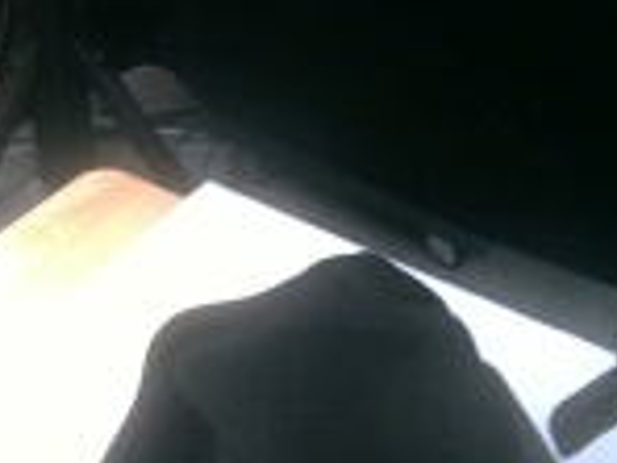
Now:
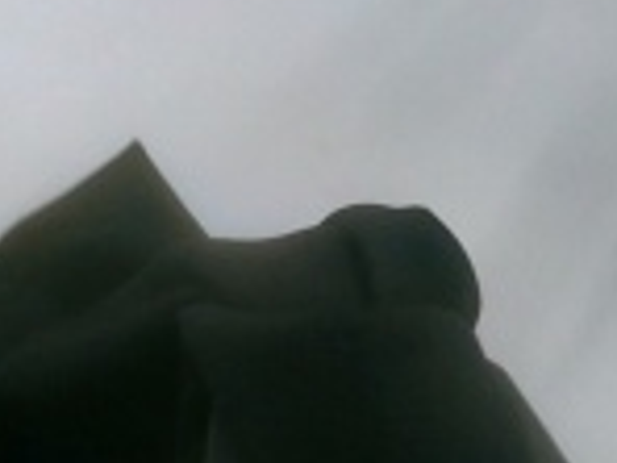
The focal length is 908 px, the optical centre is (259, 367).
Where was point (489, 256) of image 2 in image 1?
out of view
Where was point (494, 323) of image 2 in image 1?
out of view
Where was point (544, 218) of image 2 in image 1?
out of view
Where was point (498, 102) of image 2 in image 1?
out of view
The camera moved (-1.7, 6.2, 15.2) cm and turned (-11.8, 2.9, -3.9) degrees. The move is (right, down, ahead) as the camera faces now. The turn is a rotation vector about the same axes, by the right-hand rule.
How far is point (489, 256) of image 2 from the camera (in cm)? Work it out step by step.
In image 1: out of view, so can't triangulate
Depth ≈ 30.3 cm
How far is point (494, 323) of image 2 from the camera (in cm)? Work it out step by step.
In image 1: out of view, so can't triangulate
Depth ≈ 28.7 cm
